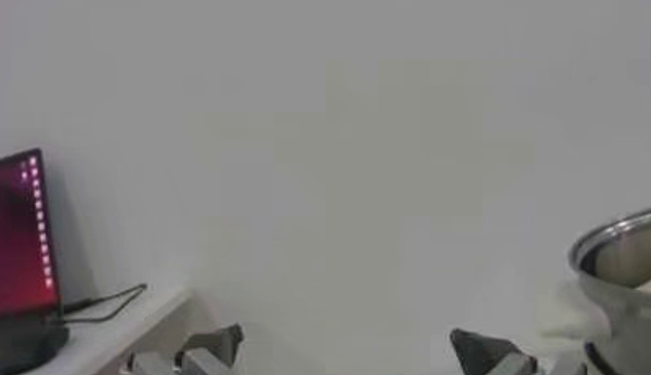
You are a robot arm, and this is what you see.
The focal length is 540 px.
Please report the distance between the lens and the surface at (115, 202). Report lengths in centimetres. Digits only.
80.4

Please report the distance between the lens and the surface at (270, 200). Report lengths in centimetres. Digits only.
76.2

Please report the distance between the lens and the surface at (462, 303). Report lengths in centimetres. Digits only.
72.7

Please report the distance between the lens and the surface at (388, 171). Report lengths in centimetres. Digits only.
72.9

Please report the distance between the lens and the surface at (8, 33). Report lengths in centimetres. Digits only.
81.3

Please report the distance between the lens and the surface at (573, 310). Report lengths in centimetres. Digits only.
37.9

